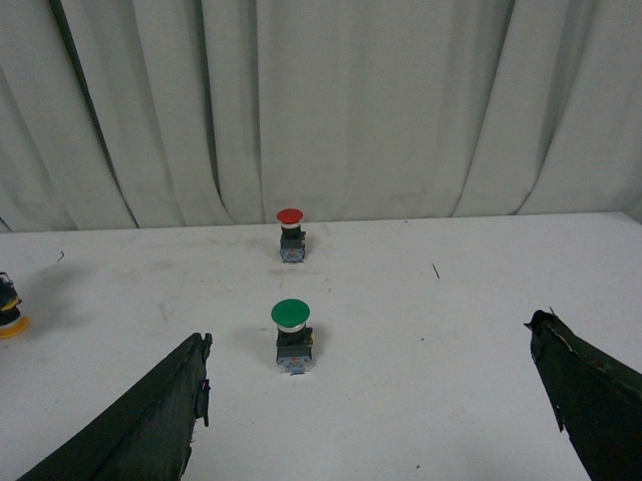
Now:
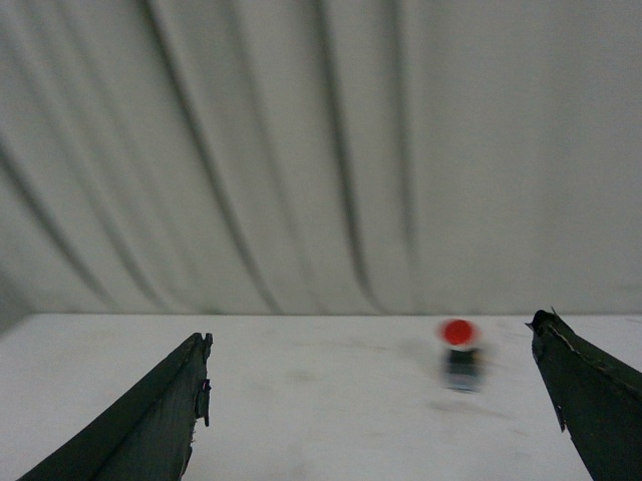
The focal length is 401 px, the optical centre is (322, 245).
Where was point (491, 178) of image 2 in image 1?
[314, 106]
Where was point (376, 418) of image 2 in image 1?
[229, 283]
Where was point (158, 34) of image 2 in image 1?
out of view
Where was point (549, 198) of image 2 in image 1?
[351, 125]
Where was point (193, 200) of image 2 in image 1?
[57, 106]
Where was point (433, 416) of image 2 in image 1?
[272, 278]
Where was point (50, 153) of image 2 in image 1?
out of view
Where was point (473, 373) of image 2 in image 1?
[300, 247]
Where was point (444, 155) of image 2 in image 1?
[282, 84]
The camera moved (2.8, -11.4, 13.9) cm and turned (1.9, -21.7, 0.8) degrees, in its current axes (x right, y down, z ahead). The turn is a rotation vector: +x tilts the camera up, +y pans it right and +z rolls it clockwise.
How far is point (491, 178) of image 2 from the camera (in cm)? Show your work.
Same point in image 1: (314, 106)
Lens distortion: small
With the camera's turn undone = (314, 106) rotated by (-1.9, 21.7, -0.8) degrees = (470, 111)
Disparity in y = 111 − 178 = -67 px
Pixels from centre = 111 − 245 = -134 px
Depth = (focal length × move down − pixels from centre × move ahead) ÷ disparity = (401 × (-11.4) − (-134) × 13.9) ÷ (-67) = (-4571.4 − (-1862.6)) ÷ (-67) = -2708.8 ÷ (-67) = 40.4 cm
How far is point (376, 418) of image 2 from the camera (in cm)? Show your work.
Same point in image 1: (229, 283)
Lens distortion: small
With the camera's turn undone = (229, 283) rotated by (-1.9, 21.7, -0.8) degrees = (384, 296)
Disparity in y = 296 − 418 = -122 px
Pixels from centre = 296 − 245 = 51 px
Depth = (focal length × move down − pixels from centre × move ahead) ÷ disparity = (401 × (-11.4) − 51 × 13.9) ÷ (-122) = (-4571.4 − 708.9) ÷ (-122) = -5280.3 ÷ (-122) = 43.3 cm
